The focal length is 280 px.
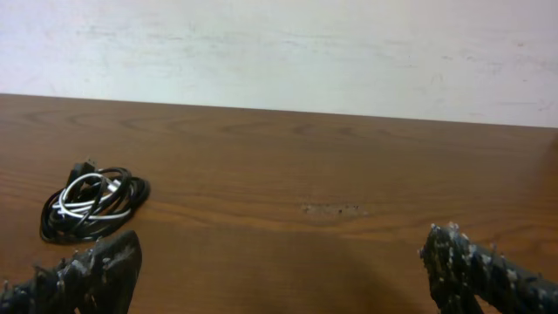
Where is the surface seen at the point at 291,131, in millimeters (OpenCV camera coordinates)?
(29, -45, 533)

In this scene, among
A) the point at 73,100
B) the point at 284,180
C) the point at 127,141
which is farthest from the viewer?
the point at 73,100

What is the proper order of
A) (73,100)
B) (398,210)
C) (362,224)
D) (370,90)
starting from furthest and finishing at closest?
(73,100), (370,90), (398,210), (362,224)

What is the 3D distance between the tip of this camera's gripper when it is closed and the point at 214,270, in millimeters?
206

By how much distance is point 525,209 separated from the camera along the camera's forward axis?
0.367m

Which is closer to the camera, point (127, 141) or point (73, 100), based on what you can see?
point (127, 141)

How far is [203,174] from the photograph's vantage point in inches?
16.05

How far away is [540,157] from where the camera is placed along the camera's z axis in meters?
0.485

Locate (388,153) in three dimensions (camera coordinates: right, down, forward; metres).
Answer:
(0.190, -0.004, 0.478)

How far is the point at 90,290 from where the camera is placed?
0.231ft

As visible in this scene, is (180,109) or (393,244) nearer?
(393,244)

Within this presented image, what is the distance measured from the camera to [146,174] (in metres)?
0.403

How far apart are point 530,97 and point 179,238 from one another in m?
0.698

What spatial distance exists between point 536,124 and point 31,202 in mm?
892

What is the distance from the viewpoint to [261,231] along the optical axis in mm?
320

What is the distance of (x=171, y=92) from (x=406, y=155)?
19.33 inches

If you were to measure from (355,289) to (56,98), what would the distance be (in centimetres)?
73.1

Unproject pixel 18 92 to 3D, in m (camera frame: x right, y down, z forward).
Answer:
(-0.596, -0.145, 0.648)

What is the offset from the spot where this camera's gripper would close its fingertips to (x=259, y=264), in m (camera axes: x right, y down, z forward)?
(-0.017, 0.075, 0.188)

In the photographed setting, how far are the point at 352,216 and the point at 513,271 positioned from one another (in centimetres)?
28.9

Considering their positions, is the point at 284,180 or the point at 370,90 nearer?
the point at 284,180

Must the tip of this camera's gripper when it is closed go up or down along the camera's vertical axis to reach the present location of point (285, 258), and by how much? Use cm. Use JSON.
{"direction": "down", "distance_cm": 7.1}

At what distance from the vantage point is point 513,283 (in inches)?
2.37

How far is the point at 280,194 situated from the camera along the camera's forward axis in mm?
379

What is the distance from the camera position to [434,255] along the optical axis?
8.9cm

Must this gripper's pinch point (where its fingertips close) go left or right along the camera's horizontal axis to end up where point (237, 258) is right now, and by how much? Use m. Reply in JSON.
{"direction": "left", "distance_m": 0.039}

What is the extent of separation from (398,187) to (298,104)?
0.954 ft
